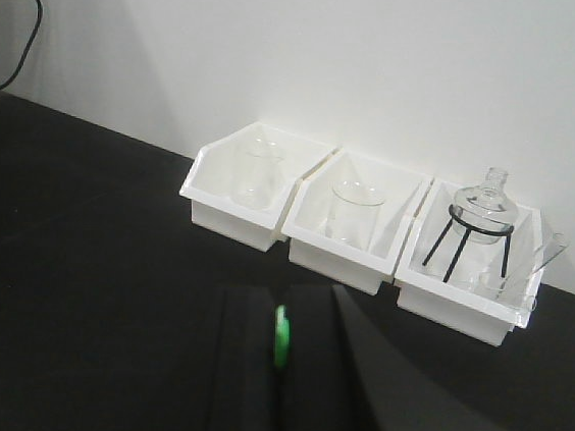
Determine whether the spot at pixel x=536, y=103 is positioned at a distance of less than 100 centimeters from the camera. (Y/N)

Y.

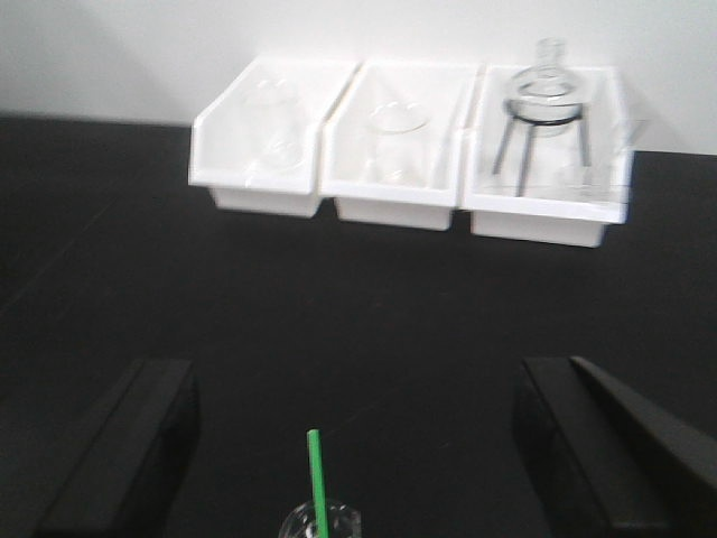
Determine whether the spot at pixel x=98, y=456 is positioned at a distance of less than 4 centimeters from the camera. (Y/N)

N.

